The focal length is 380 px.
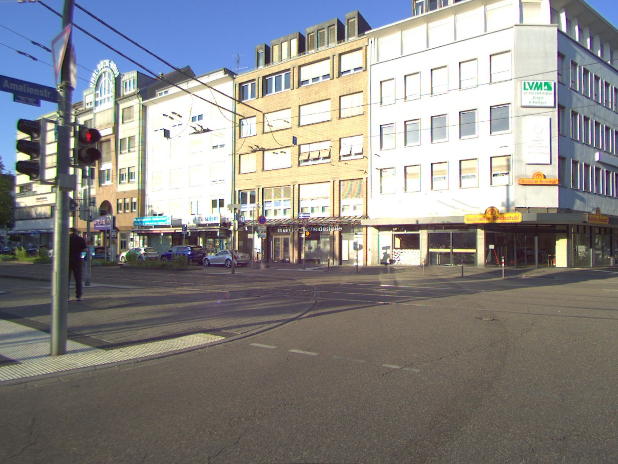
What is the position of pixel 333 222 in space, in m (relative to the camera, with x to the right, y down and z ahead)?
(1.87, -0.69, 29.26)

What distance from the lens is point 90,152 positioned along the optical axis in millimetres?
5657

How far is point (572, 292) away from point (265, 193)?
25.3 metres

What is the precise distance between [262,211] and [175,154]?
17010 mm

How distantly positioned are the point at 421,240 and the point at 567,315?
18.3m

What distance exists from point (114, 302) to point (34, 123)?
4.60m

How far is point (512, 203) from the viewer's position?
74.8 feet

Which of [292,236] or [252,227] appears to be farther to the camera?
[252,227]

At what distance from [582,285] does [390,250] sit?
47.1 feet

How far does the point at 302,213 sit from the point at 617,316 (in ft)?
64.0

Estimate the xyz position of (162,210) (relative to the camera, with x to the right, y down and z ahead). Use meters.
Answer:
(-14.49, -2.04, 37.65)

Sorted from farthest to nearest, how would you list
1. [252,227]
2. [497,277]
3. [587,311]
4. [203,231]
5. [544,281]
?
[203,231], [252,227], [497,277], [544,281], [587,311]

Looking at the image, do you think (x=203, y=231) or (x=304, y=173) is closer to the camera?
(x=304, y=173)

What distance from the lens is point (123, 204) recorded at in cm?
4317

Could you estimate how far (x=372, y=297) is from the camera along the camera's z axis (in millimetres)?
9794

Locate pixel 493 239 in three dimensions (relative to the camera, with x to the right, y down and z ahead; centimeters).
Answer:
(1370, 53, 2833)

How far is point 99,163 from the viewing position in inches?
1800

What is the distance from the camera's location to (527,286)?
12.6m

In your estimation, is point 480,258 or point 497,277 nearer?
point 497,277

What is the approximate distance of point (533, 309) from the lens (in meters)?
8.19

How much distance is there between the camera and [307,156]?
3083 cm

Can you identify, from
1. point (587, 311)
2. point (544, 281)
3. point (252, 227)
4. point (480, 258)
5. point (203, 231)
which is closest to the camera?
point (587, 311)

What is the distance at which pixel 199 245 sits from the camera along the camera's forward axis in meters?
31.2
